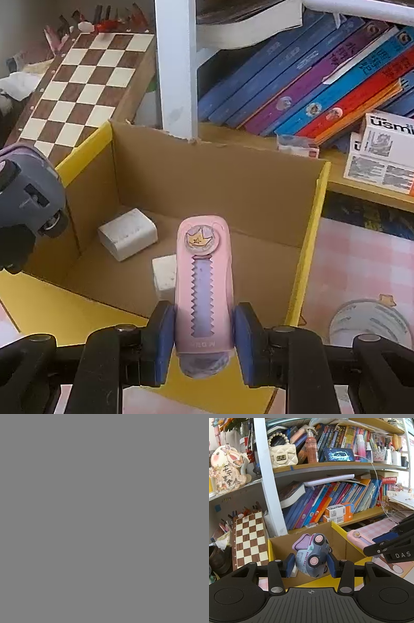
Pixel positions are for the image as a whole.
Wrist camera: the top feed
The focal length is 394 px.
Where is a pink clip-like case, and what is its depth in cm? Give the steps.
Pixel: (202, 284)
Endpoints: (202, 215), (205, 377)
Size in the image = sqrt((205 - 202)^2 + (377 - 215)^2) = 162 px
Actual size ≈ 6.6 cm
Distance from the camera = focal length * actual size / size in the image = 394 * 6.6 / 162 = 16.1 cm
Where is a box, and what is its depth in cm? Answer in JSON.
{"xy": [312, 231], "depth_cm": 28.0}
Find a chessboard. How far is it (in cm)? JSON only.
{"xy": [86, 89], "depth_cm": 47.1}
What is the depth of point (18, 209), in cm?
16.1
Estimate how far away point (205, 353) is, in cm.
13.3
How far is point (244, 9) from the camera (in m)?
0.405
